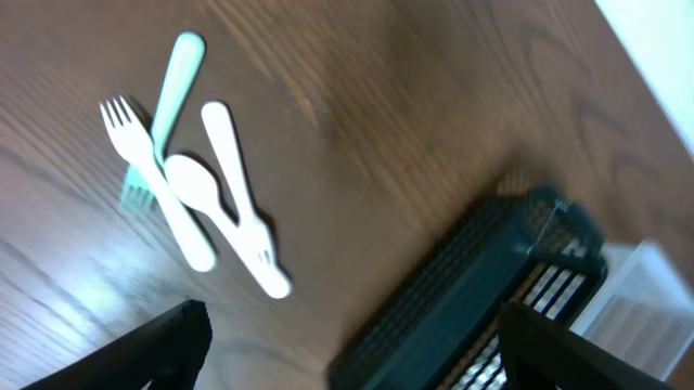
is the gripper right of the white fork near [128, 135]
yes

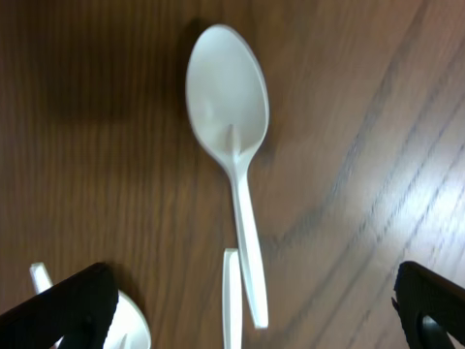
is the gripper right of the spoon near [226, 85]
yes

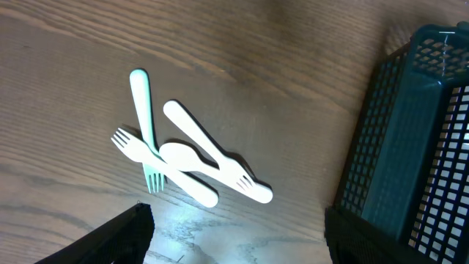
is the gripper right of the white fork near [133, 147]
yes

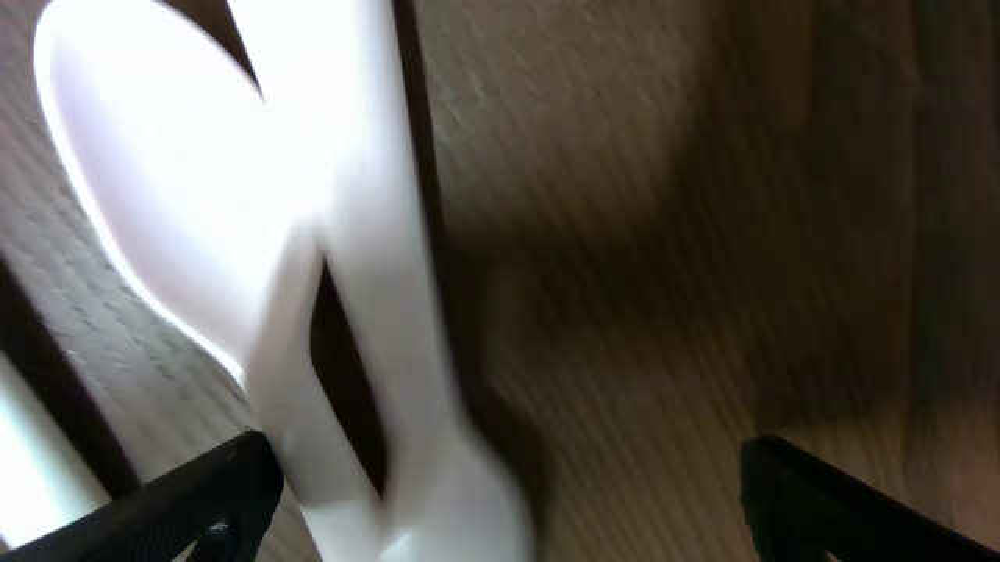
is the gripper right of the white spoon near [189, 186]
yes

